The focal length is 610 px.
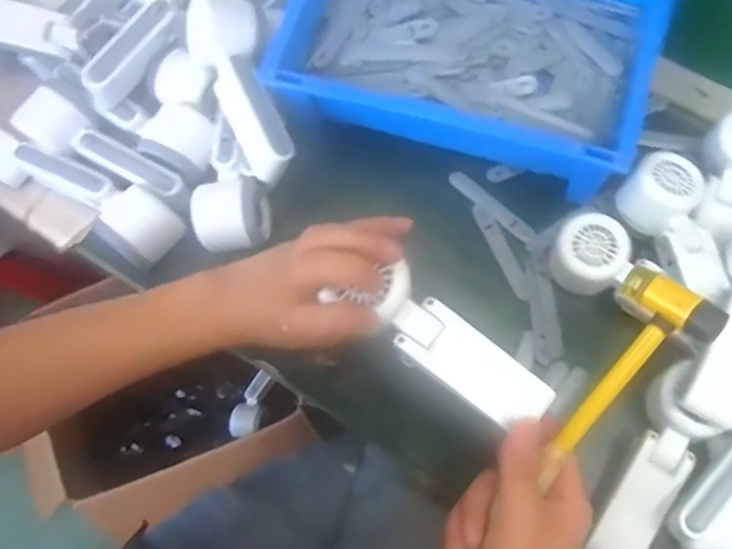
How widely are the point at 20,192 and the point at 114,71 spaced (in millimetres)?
153

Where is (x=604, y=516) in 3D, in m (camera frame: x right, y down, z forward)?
(0.176, 0.178, 0.427)

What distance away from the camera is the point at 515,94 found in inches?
20.05

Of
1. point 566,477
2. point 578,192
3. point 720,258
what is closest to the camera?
point 566,477

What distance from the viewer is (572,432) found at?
14.57 inches

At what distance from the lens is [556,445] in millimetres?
371

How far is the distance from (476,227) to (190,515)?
0.38m

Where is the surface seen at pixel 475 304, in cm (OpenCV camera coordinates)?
(9.4, 2.6, 50.8)

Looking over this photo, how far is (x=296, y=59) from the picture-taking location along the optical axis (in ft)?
1.75

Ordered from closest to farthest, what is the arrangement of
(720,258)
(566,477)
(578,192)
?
(566,477) < (720,258) < (578,192)

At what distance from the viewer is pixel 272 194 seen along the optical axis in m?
0.53

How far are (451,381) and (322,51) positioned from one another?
0.32 m

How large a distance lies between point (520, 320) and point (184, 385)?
0.74 metres

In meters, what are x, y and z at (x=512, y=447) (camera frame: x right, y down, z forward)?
(0.087, 0.102, 0.348)

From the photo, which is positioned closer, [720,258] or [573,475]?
[573,475]

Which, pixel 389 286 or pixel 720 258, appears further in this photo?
pixel 720 258

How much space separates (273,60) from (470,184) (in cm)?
19.3

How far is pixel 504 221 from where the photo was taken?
53.4 cm

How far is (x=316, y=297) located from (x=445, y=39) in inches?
11.66

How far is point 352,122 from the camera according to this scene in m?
0.52

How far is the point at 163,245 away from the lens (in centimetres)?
56.8

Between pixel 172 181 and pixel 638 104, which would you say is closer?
pixel 638 104

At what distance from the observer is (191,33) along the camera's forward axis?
0.54 m
